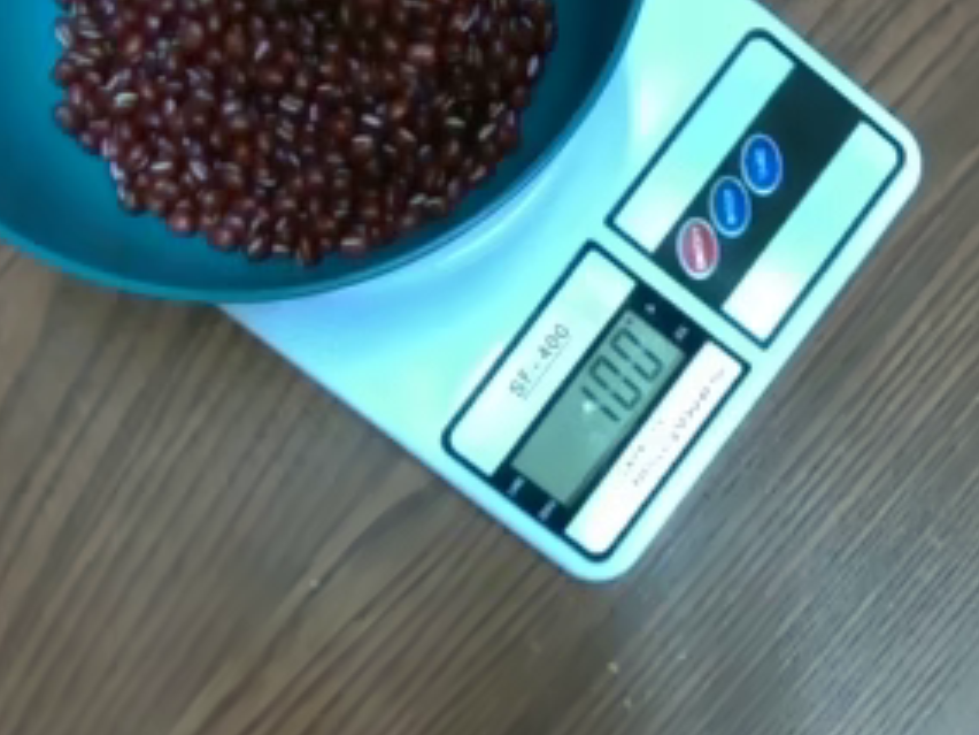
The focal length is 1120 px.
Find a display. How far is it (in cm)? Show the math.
Location: (622, 377)
Edge pixels: (539, 488), (655, 333)
Span in the image = √((655 − 539)² + (488 − 333)²) = 194 px
Real span ≈ 5.2 cm
Distance from the camera = focal length × real span / span in the image = 1120 × 5.2 / 194 = 30.0 cm
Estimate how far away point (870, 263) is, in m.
0.320
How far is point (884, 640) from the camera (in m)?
0.316
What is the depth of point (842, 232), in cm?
30.5
